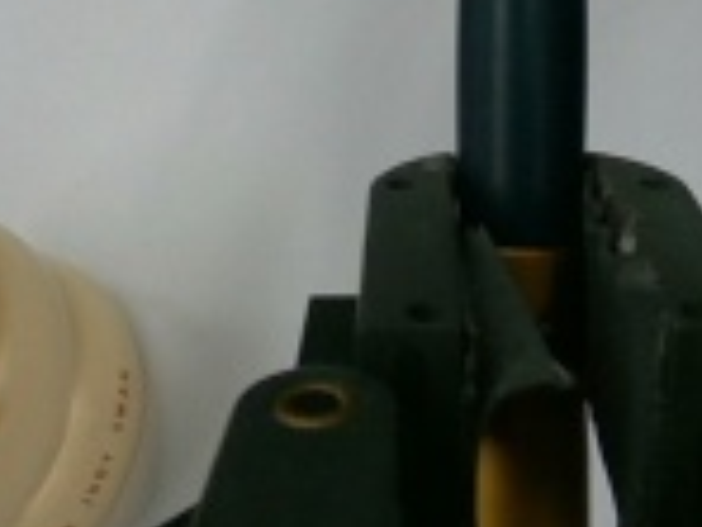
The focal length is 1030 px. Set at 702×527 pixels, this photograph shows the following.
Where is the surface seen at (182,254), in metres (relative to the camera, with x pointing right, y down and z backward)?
(-0.051, -0.004, -0.324)

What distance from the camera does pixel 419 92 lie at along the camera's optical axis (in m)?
0.311

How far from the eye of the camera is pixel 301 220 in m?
0.312

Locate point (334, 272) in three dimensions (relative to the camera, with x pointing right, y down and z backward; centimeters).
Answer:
(-0.4, 0.2, -30.0)

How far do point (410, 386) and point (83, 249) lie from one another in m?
0.284

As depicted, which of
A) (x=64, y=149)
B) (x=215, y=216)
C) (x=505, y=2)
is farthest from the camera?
(x=64, y=149)

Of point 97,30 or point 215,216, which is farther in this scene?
point 97,30

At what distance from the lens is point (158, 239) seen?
329 millimetres

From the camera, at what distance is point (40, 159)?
0.362m

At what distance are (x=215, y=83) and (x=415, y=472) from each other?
28.5 centimetres

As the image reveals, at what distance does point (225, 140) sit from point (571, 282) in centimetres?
26.0

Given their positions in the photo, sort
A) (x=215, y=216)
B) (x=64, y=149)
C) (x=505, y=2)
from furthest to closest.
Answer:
(x=64, y=149), (x=215, y=216), (x=505, y=2)

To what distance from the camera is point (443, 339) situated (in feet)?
0.228

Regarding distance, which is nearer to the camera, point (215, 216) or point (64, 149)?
point (215, 216)

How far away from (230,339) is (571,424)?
226 millimetres

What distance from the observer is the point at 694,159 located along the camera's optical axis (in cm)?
26.9

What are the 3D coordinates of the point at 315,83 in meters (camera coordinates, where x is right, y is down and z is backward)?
(-0.011, -0.058, -0.328)

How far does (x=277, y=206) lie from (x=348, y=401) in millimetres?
250

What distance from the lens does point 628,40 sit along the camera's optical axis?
289 mm

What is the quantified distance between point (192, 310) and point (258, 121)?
6.4 cm

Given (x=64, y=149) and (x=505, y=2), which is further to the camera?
(x=64, y=149)

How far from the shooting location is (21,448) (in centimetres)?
25.6

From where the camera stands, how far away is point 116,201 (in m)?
0.342
